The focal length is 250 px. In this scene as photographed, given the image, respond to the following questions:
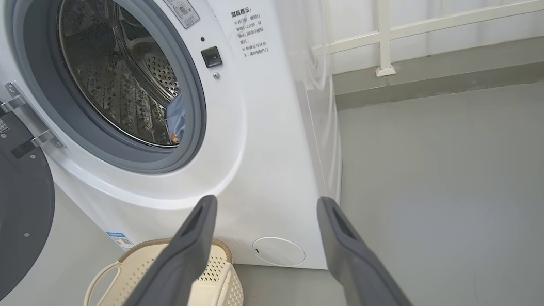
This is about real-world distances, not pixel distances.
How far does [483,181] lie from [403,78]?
522 millimetres

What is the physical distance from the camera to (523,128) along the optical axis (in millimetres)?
696

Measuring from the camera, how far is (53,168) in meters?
0.519

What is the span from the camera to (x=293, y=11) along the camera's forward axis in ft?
0.995

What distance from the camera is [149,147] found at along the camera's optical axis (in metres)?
0.525

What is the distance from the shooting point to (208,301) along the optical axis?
54.2 centimetres

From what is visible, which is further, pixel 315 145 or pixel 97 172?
pixel 97 172

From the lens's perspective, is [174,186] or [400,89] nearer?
[174,186]

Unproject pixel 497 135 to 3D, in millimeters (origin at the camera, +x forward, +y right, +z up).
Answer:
(705, 626, 49)

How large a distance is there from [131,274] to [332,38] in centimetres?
104.1

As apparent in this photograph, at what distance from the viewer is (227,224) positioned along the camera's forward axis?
0.494 meters

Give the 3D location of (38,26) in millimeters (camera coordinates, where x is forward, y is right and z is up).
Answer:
(380, -380, 209)

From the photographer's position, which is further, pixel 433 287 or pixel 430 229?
pixel 430 229

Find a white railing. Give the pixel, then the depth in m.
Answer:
[384,27], 0.963 m

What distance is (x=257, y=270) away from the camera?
57.9 centimetres

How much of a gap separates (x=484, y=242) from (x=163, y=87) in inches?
33.34

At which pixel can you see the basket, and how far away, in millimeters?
(232, 290), 439 millimeters

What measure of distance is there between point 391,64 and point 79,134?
3.778ft

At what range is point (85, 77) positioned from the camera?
51.9 centimetres
